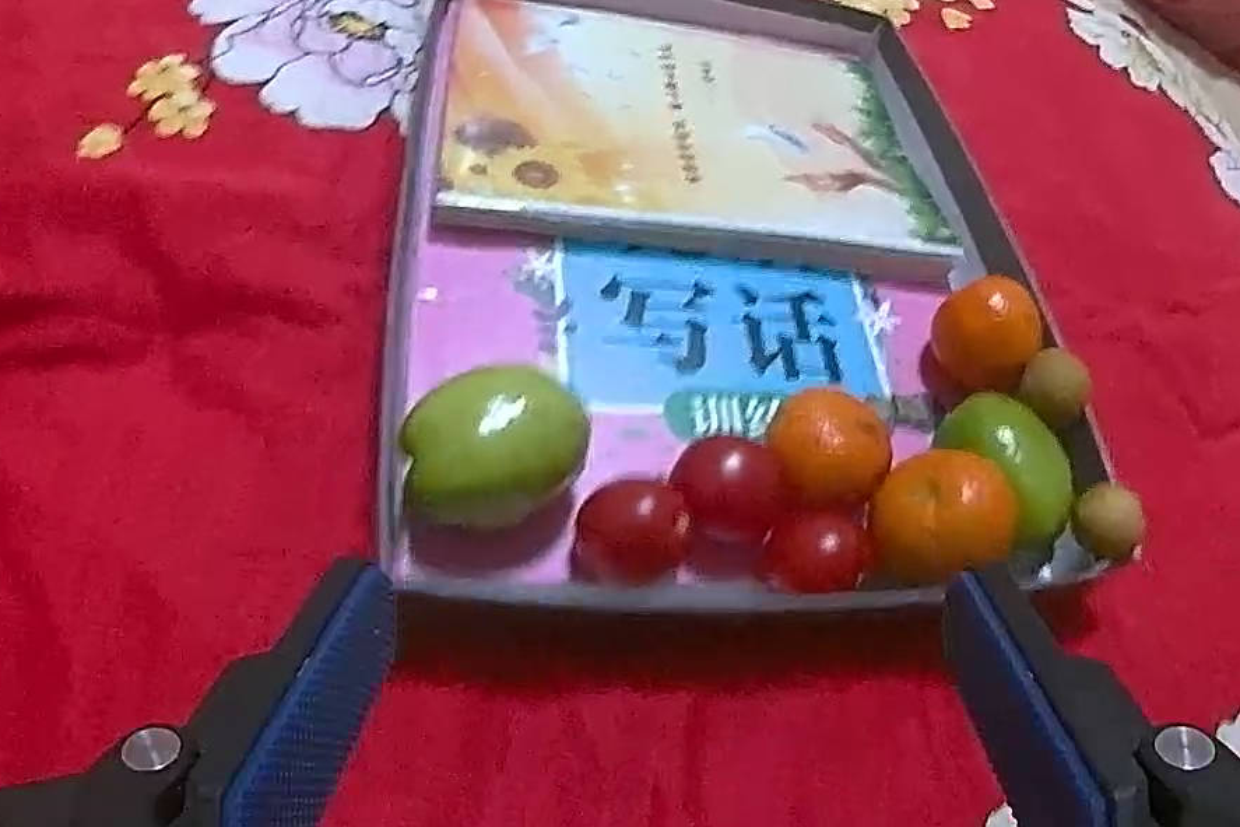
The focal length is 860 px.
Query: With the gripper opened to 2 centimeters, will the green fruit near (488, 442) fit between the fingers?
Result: No
